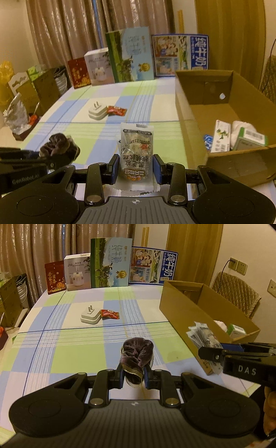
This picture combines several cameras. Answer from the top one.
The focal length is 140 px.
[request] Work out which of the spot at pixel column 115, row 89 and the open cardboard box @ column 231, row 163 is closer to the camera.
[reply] the open cardboard box @ column 231, row 163
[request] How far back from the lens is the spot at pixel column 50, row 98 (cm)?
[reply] ~126.0 centimetres
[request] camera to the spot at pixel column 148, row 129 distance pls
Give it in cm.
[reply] ~15.1 centimetres
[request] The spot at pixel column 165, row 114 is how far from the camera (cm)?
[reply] ~45.9 centimetres
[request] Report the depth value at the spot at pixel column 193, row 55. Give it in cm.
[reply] ~62.9 centimetres
